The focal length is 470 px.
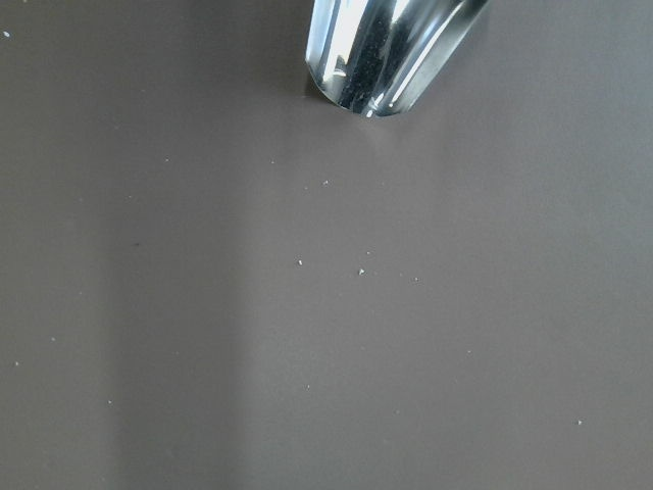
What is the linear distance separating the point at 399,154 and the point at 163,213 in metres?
0.156

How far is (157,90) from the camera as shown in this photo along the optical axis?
0.291 metres

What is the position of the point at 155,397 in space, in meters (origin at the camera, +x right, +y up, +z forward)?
(-0.120, -0.107, 0.328)

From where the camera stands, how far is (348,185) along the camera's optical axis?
30.2cm

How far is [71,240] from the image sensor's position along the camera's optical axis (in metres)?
0.308

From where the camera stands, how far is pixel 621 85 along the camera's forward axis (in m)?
0.291

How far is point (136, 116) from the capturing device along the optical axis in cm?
29.4

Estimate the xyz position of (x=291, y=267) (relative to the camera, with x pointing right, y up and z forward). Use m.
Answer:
(-0.024, -0.016, 0.311)

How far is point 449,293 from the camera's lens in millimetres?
315

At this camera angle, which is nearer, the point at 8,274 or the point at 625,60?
the point at 625,60

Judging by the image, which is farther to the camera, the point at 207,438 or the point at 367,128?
the point at 207,438

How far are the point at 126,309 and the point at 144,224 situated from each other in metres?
0.060

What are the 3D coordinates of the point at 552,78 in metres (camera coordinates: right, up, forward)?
(0.138, 0.102, 0.290)

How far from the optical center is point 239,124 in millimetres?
295

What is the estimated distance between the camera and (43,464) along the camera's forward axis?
33.7 centimetres

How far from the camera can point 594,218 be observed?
306mm

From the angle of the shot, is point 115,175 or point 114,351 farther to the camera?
point 114,351

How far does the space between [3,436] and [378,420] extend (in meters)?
0.266

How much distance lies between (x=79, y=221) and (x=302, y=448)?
0.217 m

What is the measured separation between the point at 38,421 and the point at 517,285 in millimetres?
344

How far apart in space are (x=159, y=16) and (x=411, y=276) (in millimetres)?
224
